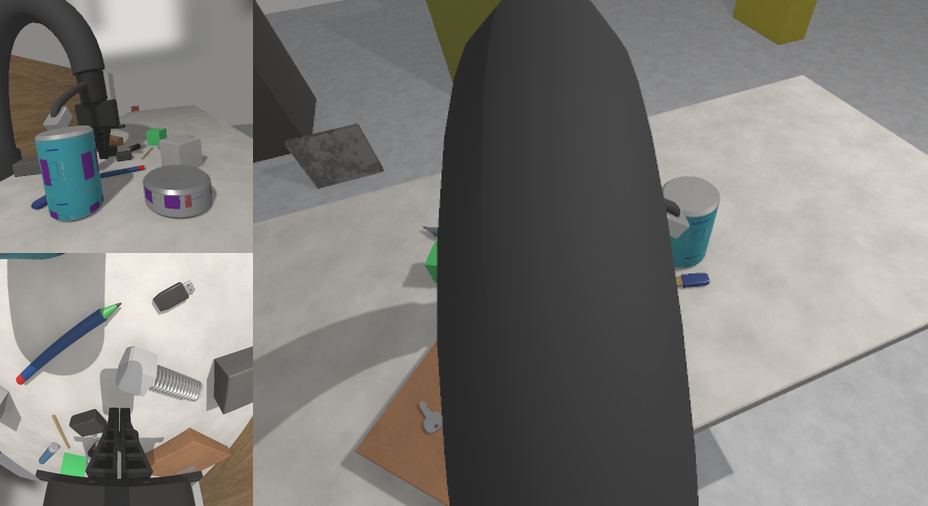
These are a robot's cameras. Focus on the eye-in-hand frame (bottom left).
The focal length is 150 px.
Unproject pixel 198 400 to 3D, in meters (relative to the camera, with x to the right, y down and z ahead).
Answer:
(0.081, 0.024, 0.159)

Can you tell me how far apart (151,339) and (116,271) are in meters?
0.056

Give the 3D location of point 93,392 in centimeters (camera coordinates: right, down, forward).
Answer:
(-3.1, 1.2, 14.7)

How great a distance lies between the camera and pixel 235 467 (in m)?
0.553

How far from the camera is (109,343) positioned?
11.6 cm

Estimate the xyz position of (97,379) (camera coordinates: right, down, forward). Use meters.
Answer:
(-0.026, 0.000, 0.137)

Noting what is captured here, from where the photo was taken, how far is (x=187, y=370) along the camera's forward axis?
13.3 centimetres

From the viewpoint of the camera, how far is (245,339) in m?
0.111

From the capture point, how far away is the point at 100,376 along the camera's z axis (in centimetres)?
13.6

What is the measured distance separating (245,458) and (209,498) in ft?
2.057

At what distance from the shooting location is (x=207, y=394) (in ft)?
0.505

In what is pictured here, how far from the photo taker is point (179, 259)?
76 millimetres

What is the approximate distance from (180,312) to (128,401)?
0.318ft

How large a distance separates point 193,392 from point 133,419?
0.271 ft

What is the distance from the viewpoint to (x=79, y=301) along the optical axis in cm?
9.4

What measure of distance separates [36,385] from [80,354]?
0.064 m

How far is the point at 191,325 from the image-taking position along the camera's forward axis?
10.7 cm

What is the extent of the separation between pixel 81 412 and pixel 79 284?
13.0 cm
